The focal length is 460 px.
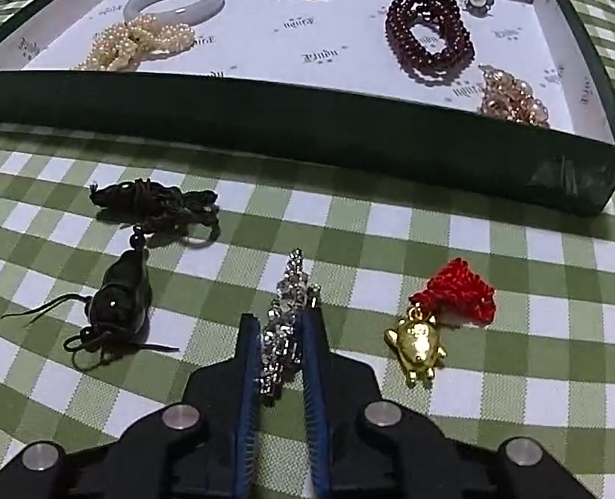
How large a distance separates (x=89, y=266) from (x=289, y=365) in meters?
0.079

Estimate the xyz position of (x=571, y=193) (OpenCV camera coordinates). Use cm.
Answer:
(9.8, -1.9, 14.9)

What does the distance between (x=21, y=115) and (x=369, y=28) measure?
0.197m

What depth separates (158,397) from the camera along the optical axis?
12.1cm

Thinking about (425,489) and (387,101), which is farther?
(387,101)

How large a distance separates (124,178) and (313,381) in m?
0.124

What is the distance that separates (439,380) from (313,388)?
47 millimetres

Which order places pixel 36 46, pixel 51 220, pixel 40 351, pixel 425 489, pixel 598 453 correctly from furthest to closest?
pixel 36 46, pixel 51 220, pixel 40 351, pixel 598 453, pixel 425 489

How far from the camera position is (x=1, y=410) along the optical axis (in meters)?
0.115

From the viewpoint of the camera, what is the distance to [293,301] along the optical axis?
0.435 feet

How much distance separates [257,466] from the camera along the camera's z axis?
110 millimetres

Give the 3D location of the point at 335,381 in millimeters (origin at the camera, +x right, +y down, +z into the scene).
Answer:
(6, 28, 94)

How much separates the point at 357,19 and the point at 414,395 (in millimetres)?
214

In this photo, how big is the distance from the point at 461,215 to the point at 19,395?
6.36 inches

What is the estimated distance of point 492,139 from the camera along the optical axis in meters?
0.140

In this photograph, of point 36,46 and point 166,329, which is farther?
point 36,46

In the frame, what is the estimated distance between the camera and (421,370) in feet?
0.398

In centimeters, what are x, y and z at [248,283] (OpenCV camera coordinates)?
(-1.9, 1.1, 14.4)

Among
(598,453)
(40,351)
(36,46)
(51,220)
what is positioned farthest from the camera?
(36,46)

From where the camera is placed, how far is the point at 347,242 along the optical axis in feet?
0.499

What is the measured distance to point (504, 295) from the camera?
13.7 cm

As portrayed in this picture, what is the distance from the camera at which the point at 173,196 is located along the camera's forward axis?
0.505 feet
